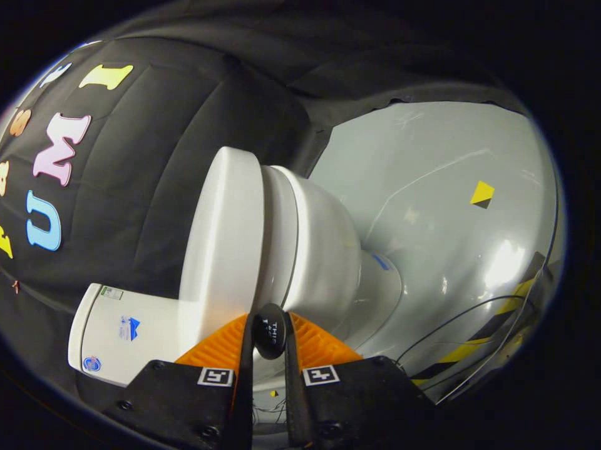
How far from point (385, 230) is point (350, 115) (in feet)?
1.835

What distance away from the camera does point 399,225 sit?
0.353m

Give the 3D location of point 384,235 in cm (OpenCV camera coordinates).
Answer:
(16.3, 2.2, 37.2)

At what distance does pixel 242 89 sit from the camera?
587mm

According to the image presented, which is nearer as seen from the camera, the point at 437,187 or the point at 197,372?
the point at 197,372

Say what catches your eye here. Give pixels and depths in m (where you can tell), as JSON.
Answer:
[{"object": "bowl", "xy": [323, 250]}, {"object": "pale glossy floor", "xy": [427, 187], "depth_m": 0.321}, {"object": "seat", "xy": [282, 237]}, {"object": "black cloth booth wall", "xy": [145, 163], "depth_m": 0.536}, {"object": "white tank", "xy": [126, 331], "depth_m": 0.240}, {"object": "small yellow marker", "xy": [482, 193]}]

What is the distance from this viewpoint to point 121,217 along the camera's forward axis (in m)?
0.555

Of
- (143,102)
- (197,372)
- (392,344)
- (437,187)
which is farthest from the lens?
(143,102)

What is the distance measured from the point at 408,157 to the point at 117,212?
3.061ft

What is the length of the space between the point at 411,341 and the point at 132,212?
90.6 centimetres

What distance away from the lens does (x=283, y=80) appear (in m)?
0.624

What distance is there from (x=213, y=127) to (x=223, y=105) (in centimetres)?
10.9

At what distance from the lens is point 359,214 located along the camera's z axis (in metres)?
0.451

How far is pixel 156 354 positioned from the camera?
0.232 meters

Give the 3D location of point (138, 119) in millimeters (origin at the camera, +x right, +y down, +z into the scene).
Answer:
(-542, -444, 453)

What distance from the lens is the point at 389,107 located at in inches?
18.10

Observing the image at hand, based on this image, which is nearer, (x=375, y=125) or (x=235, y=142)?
(x=375, y=125)
